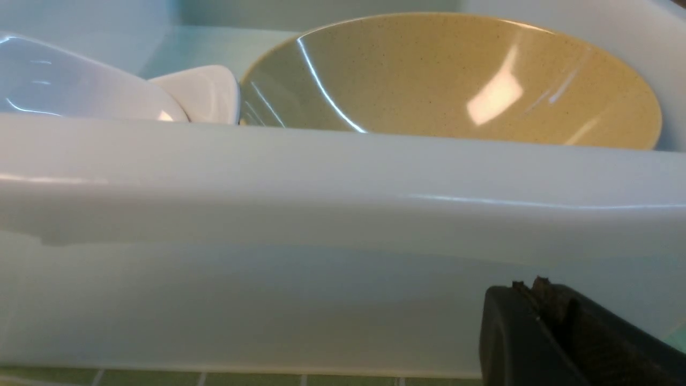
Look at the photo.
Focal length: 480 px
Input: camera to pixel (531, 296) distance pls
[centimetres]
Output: I'd estimate 10.8 cm.
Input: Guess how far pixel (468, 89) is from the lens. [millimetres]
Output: 361 mm, roughly.
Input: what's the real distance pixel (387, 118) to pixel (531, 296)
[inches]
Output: Around 10.5 in, point to point.
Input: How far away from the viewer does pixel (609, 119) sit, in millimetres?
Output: I'd estimate 282 mm.
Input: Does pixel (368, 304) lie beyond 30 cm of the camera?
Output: No.
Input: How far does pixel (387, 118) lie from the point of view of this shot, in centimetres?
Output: Roughly 36.1 cm.
